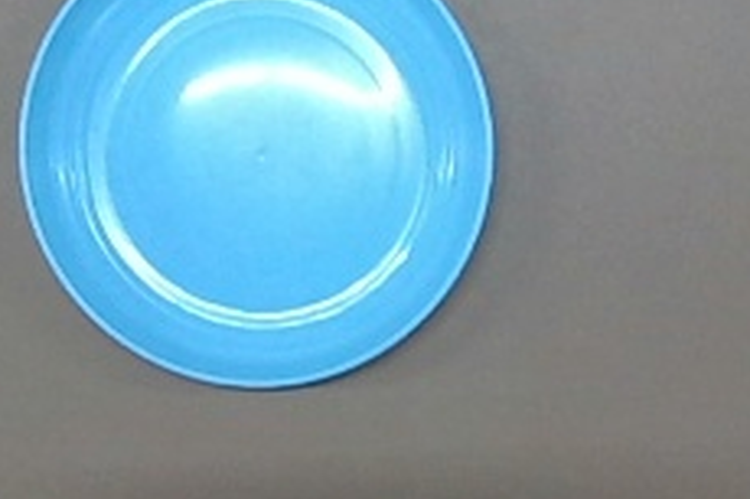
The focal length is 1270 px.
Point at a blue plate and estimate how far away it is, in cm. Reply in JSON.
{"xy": [252, 128], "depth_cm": 54.7}
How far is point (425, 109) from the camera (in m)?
0.54
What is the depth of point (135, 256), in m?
0.55
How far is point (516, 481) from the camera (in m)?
0.57
